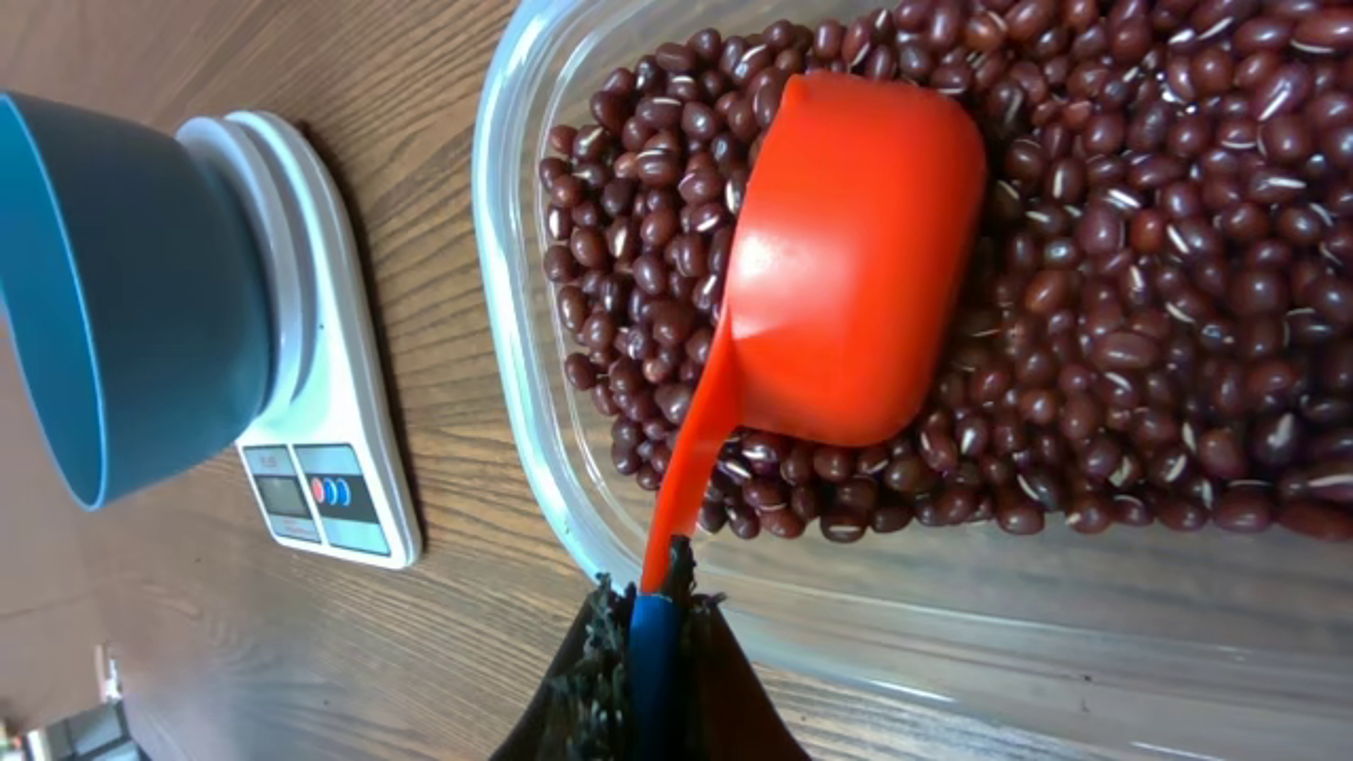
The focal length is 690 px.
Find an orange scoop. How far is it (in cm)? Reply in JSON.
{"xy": [861, 201], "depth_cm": 9.7}
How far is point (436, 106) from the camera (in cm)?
25.6
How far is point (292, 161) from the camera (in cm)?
28.9
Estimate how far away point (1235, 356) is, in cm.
9.7
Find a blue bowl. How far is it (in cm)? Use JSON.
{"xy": [134, 292], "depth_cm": 23.1}
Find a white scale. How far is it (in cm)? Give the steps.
Location: (318, 444)
Opposite edges: (243, 112), (344, 559)
Apparent span = √((344 − 243)² + (559 − 112)²) = 458 px
True span ≈ 21.4 cm
Depth = focal length × true span ÷ apparent span = 690 × 21.4 ÷ 458 = 32.2 cm
